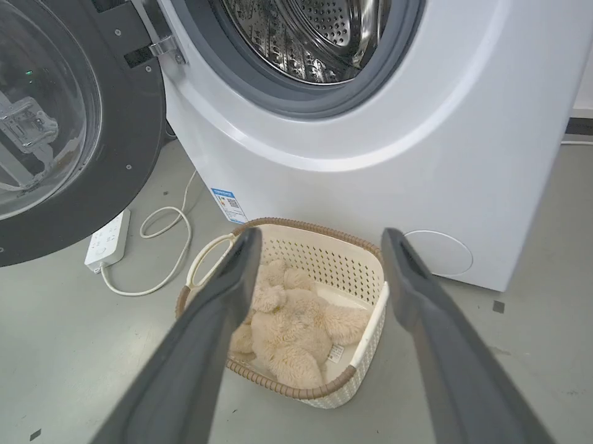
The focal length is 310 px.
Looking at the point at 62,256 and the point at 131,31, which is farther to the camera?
the point at 62,256

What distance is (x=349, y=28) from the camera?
2.153ft

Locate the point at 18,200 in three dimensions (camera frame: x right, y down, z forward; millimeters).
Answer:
(-380, -30, 419)

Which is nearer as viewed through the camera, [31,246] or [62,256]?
[31,246]

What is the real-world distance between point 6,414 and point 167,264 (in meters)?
0.42

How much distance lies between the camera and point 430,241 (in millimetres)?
463

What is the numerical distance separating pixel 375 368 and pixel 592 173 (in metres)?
0.64

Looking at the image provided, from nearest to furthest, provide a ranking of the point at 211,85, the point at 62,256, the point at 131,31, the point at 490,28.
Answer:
the point at 490,28
the point at 131,31
the point at 211,85
the point at 62,256

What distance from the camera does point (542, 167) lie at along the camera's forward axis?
0.984ft

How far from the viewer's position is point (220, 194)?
0.70m

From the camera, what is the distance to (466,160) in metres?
0.34

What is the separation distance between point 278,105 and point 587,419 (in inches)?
23.48

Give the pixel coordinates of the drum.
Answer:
(314, 42)

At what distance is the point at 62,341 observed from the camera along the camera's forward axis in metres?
0.70

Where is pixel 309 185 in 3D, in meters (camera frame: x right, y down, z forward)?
(0.021, -0.062, 0.514)

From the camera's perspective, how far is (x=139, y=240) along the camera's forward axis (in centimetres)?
89.5

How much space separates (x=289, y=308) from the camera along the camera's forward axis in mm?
458

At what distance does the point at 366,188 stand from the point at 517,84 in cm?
22.7
